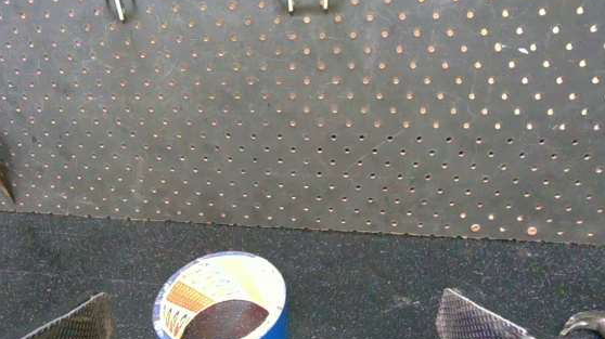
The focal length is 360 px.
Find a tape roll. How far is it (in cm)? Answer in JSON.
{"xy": [229, 276], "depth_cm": 28.1}
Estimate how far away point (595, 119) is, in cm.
29.1
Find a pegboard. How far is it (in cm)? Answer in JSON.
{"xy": [410, 112], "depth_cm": 31.4}
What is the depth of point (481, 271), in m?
0.318
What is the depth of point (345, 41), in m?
0.299
